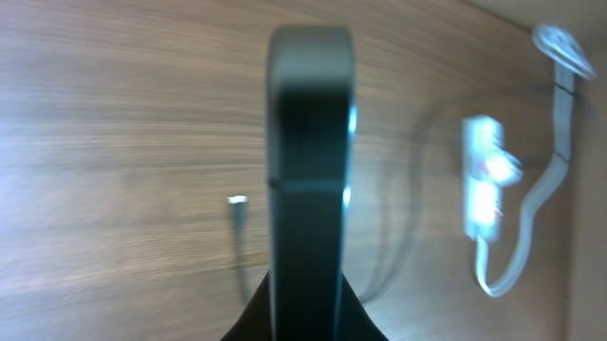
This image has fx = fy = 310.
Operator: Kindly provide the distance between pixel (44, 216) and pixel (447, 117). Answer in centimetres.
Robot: 52.1 cm
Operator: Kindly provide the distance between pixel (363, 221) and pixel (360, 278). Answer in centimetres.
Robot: 8.0 cm
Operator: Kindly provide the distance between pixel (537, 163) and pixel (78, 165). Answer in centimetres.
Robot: 77.9 cm
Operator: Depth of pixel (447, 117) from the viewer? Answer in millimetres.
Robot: 492 mm
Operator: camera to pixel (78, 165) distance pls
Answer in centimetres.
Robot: 26.3 cm
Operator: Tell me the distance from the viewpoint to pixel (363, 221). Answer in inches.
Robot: 16.5 in
